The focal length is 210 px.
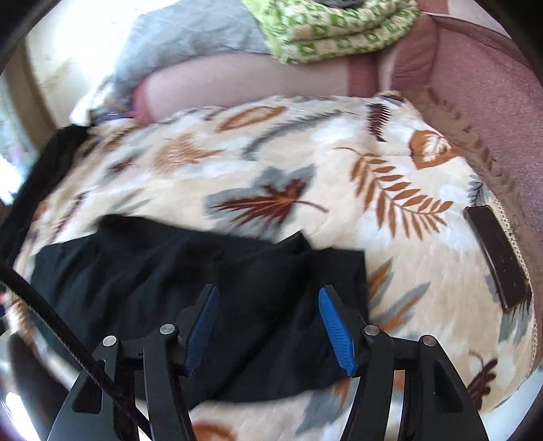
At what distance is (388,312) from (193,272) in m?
0.185

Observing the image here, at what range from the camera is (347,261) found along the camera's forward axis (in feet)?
0.566

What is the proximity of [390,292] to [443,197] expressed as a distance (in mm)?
185

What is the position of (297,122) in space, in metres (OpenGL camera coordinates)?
(0.057, 0.216, -0.361)

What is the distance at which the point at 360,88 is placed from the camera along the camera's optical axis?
0.448 m

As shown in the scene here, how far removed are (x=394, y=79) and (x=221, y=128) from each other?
20.47 inches

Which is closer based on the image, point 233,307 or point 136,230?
point 233,307

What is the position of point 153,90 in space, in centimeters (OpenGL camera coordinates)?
(-37.5, 46.7, -48.4)

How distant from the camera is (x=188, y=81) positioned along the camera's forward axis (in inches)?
18.46

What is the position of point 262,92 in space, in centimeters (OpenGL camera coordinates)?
(-1.6, 40.0, -49.1)

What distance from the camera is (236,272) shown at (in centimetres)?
17.7

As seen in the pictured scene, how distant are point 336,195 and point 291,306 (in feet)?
0.464

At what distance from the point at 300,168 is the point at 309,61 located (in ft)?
1.196

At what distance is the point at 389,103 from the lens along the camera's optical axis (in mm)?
393

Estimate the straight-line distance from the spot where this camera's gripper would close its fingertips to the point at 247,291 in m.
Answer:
0.040

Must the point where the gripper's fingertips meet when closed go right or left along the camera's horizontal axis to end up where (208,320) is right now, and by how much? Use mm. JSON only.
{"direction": "left", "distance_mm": 30}

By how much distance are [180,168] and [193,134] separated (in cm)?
12.5

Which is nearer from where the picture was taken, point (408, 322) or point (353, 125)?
point (408, 322)

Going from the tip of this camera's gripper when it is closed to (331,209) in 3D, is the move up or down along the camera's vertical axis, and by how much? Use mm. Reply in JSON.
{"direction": "up", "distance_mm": 63}

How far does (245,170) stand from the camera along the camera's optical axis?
0.967 feet

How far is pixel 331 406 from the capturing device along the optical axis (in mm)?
119

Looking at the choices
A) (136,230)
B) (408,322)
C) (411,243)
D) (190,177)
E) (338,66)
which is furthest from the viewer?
(338,66)

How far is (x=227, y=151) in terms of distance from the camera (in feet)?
1.090

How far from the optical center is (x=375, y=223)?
20.8 centimetres

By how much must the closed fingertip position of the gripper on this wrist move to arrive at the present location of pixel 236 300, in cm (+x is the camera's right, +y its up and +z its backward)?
(-2.7, -1.8, -3.3)

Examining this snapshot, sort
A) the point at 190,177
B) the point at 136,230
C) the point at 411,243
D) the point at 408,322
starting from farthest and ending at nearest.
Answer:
the point at 190,177 > the point at 136,230 > the point at 411,243 > the point at 408,322

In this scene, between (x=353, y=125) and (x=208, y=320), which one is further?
(x=353, y=125)
